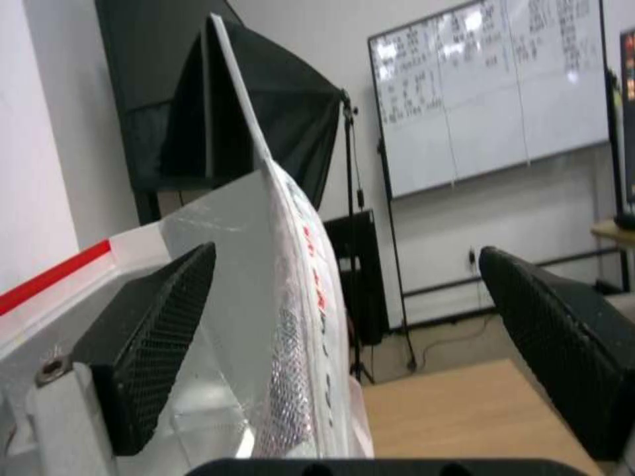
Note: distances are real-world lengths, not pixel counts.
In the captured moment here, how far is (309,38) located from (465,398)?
2.258m

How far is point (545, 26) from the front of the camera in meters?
1.982

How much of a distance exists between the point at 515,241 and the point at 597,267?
0.624 m

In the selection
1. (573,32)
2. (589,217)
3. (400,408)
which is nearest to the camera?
(400,408)

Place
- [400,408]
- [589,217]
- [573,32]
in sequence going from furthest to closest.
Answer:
[589,217] → [573,32] → [400,408]

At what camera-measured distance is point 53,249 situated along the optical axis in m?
0.663

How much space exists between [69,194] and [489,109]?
7.340 ft

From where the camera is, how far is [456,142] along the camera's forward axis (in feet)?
6.957

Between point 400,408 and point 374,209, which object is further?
point 374,209

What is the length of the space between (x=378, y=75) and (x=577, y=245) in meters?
1.855

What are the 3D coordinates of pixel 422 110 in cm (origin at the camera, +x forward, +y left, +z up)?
(212.5, -70.2, 66.3)

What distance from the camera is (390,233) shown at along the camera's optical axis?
8.297 feet

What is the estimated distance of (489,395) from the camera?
0.544 metres

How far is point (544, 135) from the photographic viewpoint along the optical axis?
206.4 cm

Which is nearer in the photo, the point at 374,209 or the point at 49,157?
the point at 49,157

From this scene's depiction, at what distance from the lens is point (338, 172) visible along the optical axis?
2444mm

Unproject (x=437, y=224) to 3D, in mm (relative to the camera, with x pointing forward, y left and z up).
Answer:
(2558, -965, 107)

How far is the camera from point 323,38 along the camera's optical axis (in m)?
2.338

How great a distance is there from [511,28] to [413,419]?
7.235ft

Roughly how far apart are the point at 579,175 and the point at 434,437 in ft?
8.847

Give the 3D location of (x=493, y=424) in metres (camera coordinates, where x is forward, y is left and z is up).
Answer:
(0.484, -0.269, -0.208)

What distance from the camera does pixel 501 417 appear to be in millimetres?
492

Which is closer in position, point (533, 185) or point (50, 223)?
point (50, 223)
